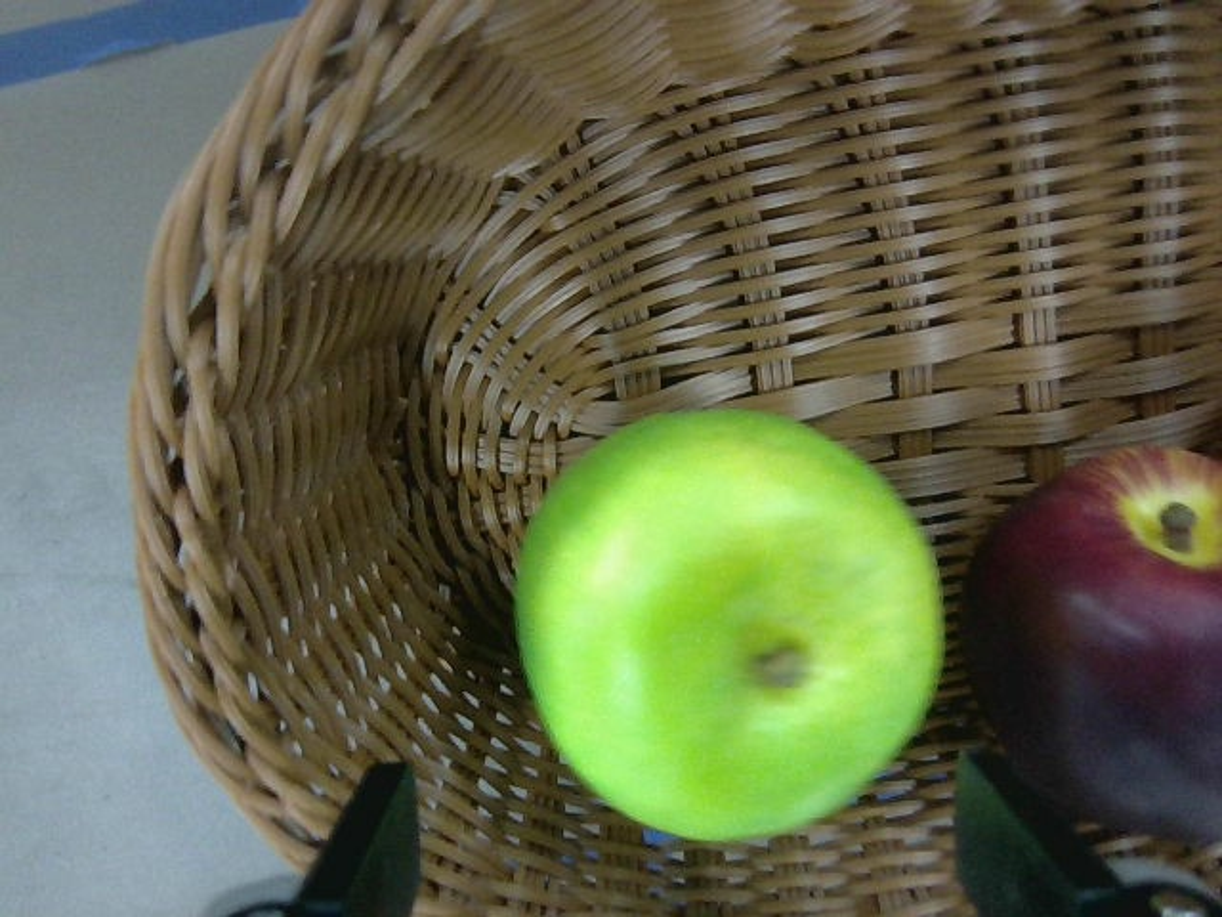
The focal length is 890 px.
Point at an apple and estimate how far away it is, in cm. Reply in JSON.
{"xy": [753, 639], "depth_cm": 16.1}
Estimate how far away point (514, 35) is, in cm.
15.2
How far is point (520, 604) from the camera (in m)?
0.178
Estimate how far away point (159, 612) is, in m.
0.155
